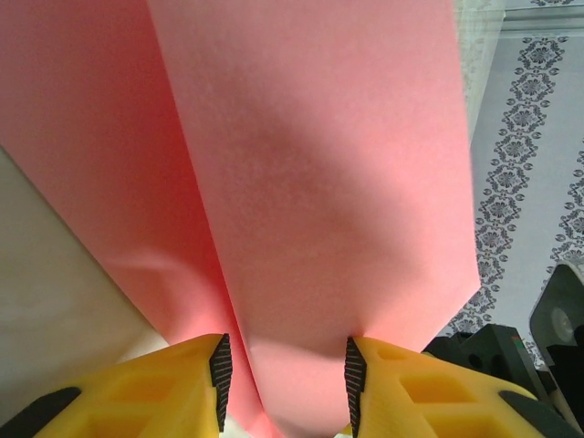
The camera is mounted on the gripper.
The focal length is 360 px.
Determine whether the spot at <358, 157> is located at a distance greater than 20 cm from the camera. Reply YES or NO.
NO
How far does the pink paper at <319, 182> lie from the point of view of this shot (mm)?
Somewhere near 68 mm.
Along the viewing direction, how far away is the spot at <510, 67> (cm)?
The depth is 69.1 cm.
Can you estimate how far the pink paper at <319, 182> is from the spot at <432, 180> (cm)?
About 2.4 cm.
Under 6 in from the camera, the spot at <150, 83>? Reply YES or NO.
YES
